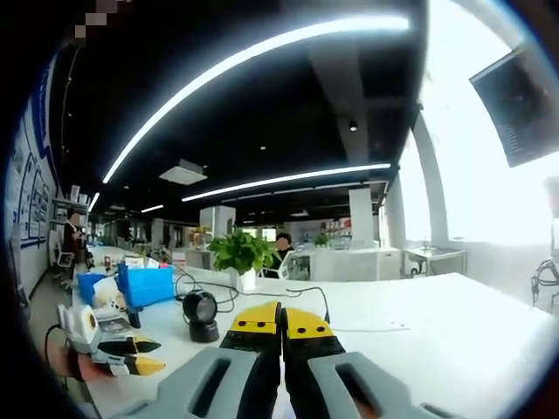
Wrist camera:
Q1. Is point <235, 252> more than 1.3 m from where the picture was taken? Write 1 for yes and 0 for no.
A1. 0

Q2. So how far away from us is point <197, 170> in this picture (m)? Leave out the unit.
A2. 3.69

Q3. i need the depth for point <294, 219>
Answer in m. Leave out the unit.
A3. 5.52

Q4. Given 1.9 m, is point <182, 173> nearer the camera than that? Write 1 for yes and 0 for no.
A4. 0

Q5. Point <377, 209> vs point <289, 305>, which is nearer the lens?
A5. point <289, 305>

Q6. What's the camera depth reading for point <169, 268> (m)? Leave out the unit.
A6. 0.64

